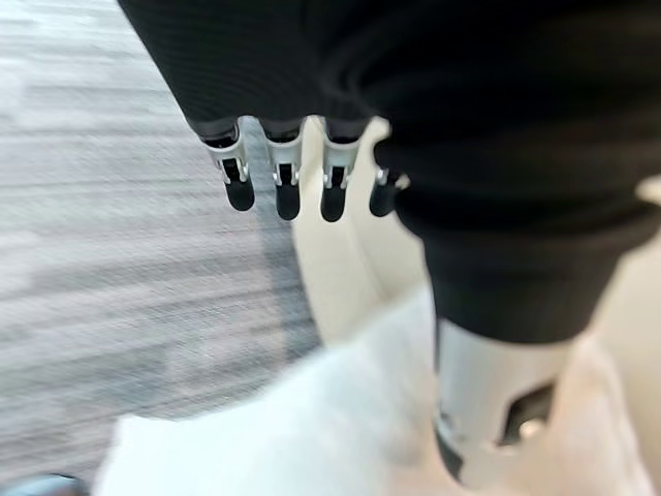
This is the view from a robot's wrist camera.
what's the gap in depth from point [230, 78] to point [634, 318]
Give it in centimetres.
5.3cm
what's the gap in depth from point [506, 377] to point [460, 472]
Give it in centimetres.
2.1cm
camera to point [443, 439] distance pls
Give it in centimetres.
7.9cm
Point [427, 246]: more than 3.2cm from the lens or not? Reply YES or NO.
YES
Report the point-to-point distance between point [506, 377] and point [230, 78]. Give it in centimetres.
8.4cm
